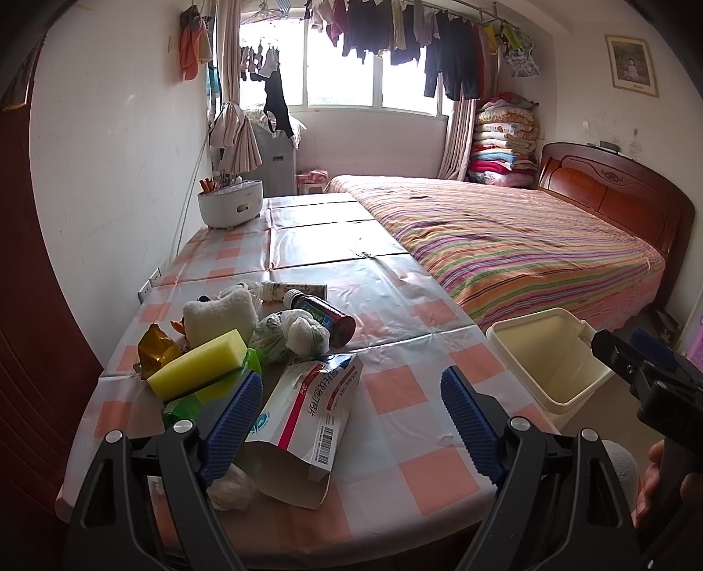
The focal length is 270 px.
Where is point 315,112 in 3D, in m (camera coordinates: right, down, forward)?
(-0.359, -1.866, 2.224)

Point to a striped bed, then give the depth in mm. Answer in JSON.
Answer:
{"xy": [505, 246], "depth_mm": 607}

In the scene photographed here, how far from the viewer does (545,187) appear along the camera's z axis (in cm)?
192.1

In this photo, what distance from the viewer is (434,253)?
23.75 inches

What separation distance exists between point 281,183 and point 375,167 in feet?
3.698

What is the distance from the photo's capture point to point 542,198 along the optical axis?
159.8cm

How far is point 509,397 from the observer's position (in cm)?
25.3

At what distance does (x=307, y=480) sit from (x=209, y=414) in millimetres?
138

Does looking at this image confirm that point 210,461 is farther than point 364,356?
No

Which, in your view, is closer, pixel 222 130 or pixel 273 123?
pixel 222 130

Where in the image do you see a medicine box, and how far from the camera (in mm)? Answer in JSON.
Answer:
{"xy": [308, 409], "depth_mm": 211}

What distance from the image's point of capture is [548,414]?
226 millimetres

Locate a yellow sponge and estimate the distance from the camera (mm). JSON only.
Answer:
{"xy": [198, 371], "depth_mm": 190}

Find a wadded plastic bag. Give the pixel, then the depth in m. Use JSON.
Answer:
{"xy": [295, 334], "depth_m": 0.254}

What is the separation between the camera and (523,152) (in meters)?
2.036

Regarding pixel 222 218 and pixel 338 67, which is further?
pixel 338 67

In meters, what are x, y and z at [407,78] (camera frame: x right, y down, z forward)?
(0.622, -2.422, 2.199)

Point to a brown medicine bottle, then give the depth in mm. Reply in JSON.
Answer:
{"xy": [325, 314], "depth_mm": 320}

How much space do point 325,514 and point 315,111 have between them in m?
2.922

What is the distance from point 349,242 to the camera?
0.626m

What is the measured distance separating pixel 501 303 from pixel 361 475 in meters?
0.428

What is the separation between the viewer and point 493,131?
6.968 ft

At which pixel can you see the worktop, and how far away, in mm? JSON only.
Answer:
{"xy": [396, 387], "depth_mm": 279}
